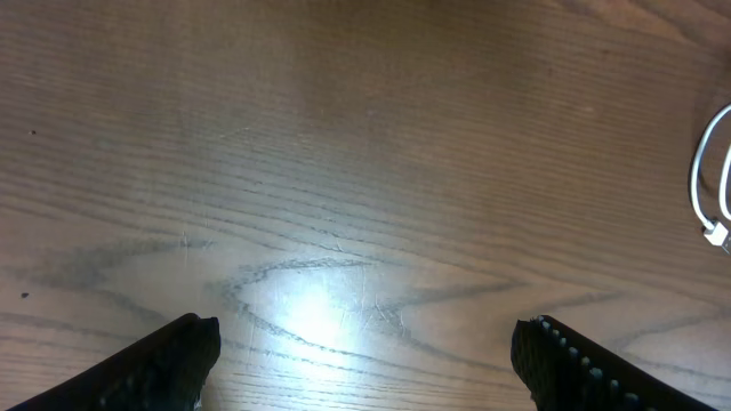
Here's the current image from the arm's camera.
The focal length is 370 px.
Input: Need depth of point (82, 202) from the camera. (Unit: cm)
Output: Close to 22.1cm.
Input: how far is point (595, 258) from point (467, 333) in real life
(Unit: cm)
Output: Around 11.1cm.
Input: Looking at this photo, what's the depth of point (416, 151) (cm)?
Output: 23.7cm.
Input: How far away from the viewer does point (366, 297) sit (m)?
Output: 0.261m, roughly.
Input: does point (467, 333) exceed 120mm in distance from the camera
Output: yes
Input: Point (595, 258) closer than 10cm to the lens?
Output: no
